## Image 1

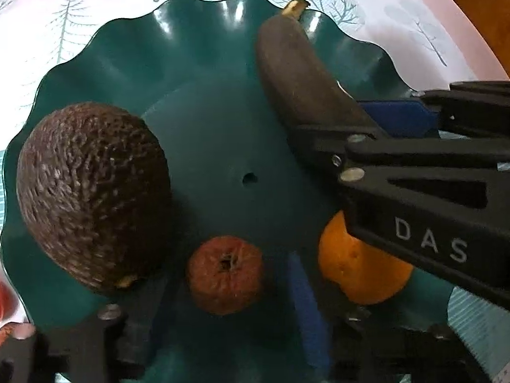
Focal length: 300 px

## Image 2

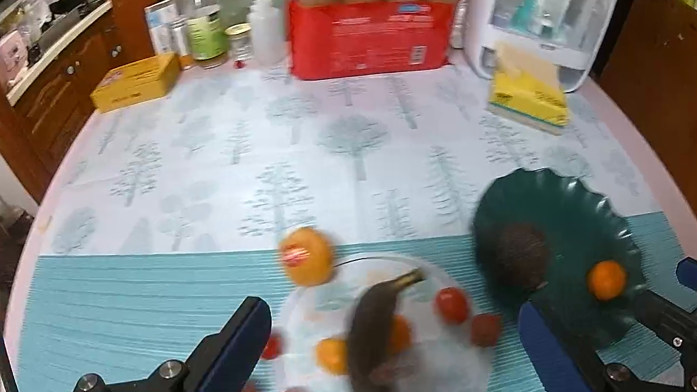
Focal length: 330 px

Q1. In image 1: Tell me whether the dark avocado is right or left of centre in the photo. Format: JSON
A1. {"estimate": "left"}

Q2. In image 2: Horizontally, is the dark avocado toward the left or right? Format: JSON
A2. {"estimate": "right"}

